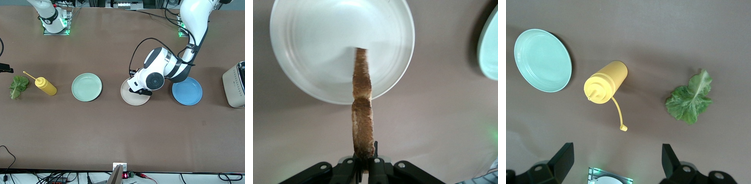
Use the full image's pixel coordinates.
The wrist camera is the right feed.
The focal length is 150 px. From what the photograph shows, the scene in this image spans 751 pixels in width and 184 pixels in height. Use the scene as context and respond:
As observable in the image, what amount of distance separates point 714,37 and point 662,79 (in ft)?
0.55

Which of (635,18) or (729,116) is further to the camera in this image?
(729,116)

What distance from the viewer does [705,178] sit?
101mm

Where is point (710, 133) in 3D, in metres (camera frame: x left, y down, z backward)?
(-0.263, 0.135, -0.478)

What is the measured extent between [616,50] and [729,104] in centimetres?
36.5

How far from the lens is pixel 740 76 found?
15.66 inches

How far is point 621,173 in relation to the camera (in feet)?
2.06

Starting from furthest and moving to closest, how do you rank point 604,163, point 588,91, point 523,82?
1. point 604,163
2. point 523,82
3. point 588,91

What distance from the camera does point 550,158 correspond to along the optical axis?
0.68m

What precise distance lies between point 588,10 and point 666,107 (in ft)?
1.17

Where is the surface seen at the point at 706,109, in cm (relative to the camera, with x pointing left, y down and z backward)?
(-23.5, 5.3, -45.0)

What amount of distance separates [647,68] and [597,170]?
49.9 centimetres

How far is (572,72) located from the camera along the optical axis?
1.616ft

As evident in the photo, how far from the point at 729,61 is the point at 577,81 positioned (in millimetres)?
450

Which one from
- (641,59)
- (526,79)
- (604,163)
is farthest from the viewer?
(604,163)

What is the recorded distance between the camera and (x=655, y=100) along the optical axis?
0.47 metres

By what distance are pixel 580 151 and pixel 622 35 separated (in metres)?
0.49

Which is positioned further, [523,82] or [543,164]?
[523,82]

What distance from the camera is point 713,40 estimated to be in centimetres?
37.8

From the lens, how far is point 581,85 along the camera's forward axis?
505 millimetres

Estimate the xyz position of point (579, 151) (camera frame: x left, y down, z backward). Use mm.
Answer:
(204, 249, -625)

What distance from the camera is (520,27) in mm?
469
